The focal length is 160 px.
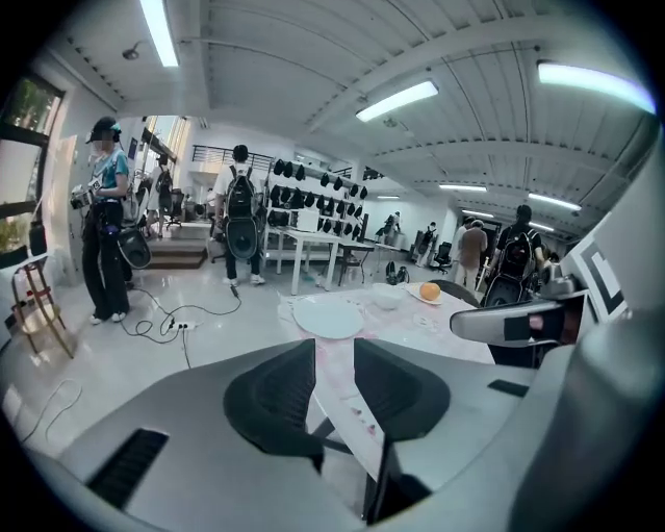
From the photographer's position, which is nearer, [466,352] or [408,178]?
[466,352]

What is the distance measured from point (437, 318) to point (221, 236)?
310.8 cm

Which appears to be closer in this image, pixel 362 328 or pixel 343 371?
pixel 343 371

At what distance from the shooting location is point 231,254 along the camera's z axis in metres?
1.688

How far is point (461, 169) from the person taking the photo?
284.5cm

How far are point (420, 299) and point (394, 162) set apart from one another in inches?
179.96

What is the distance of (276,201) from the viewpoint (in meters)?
2.390

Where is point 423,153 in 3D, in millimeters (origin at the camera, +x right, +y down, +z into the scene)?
(1927, -2394, 2645)

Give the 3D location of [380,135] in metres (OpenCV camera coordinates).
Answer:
(1.000, -2.725, 2.654)

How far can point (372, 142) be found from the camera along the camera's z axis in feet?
9.769

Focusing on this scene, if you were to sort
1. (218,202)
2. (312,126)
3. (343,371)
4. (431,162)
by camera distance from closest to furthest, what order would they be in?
(343,371)
(218,202)
(312,126)
(431,162)

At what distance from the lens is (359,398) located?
0.168 metres

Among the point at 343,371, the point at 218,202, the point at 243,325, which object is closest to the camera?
the point at 343,371

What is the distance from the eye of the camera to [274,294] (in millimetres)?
1851

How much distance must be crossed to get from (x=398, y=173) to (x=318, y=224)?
10.866 ft

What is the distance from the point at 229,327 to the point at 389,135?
405.6 cm

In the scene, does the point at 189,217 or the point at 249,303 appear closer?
the point at 249,303

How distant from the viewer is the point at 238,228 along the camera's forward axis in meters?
1.589

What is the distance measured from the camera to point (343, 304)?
39.2 cm

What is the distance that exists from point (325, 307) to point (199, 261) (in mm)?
2735

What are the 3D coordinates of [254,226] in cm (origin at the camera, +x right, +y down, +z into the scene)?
(-89.7, -45.4, 167.5)

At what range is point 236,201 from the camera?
1478mm

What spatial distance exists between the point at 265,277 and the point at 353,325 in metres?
2.199
